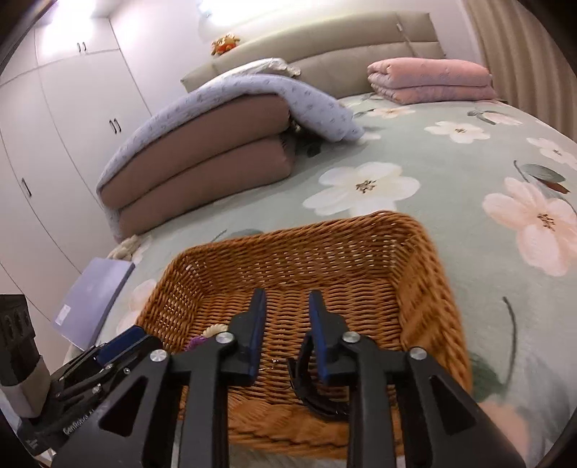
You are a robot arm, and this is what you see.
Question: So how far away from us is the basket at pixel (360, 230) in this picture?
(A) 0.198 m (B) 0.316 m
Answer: (A) 0.198 m

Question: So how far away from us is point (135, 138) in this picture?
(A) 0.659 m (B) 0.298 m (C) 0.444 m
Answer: (C) 0.444 m

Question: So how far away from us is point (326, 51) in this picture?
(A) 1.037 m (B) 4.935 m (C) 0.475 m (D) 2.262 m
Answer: (A) 1.037 m

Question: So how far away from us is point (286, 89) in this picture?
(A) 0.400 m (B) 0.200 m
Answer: (A) 0.400 m

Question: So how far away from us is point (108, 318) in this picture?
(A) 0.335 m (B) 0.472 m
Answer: (A) 0.335 m

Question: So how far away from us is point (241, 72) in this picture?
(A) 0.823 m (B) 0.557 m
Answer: (A) 0.823 m

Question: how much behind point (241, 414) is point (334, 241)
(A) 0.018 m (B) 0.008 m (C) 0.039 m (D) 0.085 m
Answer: (D) 0.085 m

